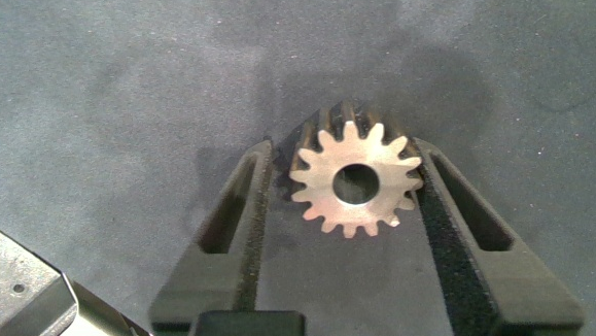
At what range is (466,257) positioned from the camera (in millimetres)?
73

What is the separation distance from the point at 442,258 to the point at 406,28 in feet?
0.233

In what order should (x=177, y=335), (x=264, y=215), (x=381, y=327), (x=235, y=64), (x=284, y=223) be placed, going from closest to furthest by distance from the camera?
(x=177, y=335) → (x=264, y=215) → (x=235, y=64) → (x=284, y=223) → (x=381, y=327)

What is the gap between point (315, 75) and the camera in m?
0.114

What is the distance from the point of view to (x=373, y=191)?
111mm

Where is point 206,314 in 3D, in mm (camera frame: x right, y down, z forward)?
(-17, 27, 62)

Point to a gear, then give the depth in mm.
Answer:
(355,179), 119 mm

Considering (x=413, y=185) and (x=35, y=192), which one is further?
(x=35, y=192)

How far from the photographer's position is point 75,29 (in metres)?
0.115

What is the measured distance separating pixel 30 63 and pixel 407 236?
0.518ft

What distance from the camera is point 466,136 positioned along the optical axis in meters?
0.119

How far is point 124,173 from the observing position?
13.9 cm

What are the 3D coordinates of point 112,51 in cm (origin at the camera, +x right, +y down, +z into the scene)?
(-6.4, -4.0, 11.7)

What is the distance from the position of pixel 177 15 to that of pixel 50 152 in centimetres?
7.9

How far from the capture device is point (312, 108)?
0.391 feet

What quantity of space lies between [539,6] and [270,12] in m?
0.084

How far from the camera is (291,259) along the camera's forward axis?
0.498 feet

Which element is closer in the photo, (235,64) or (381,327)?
(235,64)
